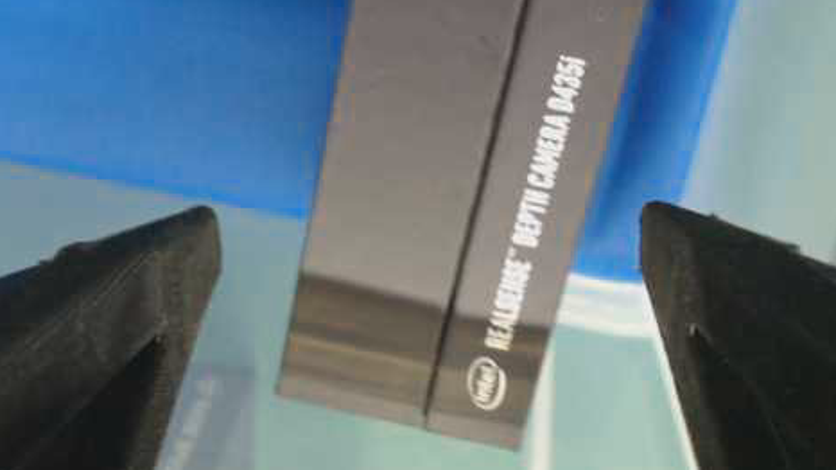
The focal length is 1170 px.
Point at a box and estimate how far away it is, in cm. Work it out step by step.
Pixel: (478, 72)
Endpoints: (347, 35), (617, 101)
Size in pixels = √((617 − 347)² + (101 − 35)²) = 278 px
Actual size ≈ 5.1 cm
Distance = focal length × actual size / size in pixels = 1170 × 5.1 / 278 = 21.5 cm
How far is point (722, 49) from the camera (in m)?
0.292
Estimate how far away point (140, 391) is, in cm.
13.3
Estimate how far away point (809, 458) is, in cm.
11.5
